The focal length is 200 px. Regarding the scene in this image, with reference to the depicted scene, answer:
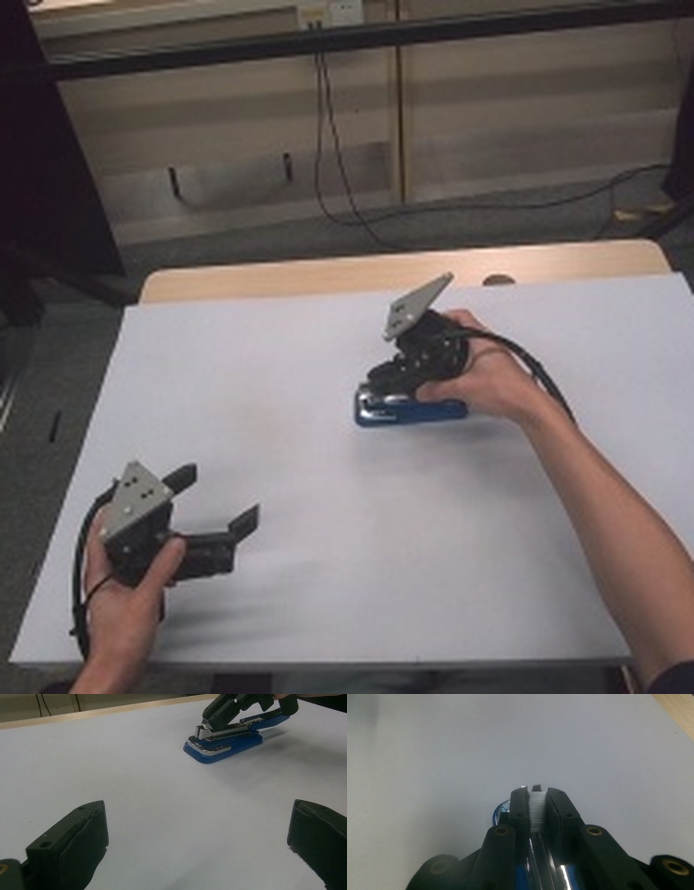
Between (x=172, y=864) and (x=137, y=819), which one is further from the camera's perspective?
(x=137, y=819)

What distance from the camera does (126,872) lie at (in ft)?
0.51

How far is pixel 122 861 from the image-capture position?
16.4 centimetres

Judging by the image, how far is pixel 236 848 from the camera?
7.05 inches

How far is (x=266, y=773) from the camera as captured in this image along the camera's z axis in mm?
271

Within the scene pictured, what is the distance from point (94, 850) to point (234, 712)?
24.8 cm

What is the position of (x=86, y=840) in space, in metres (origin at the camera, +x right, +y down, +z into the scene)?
(-0.033, 0.019, 0.077)

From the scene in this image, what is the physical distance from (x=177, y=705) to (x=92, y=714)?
187 millimetres

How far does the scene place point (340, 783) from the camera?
26.5 cm

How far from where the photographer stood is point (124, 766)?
10.44 inches

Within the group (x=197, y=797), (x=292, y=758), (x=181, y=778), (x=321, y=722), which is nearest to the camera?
(x=197, y=797)

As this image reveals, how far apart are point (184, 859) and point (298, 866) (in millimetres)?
97

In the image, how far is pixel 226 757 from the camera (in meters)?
0.29

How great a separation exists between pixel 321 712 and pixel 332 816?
0.54m

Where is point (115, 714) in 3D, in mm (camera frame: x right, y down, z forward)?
(-110, -149, 393)

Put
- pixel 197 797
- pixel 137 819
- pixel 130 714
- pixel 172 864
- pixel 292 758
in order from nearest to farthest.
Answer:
1. pixel 172 864
2. pixel 137 819
3. pixel 197 797
4. pixel 292 758
5. pixel 130 714

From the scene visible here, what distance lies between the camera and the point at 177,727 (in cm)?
36.6

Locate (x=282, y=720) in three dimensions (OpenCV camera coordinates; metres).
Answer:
(0.194, -0.127, 0.360)

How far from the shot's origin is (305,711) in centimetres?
47.7

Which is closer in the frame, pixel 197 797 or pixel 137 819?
pixel 137 819

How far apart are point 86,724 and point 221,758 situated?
0.24 meters

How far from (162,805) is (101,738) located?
0.580ft

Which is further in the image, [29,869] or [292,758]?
[292,758]
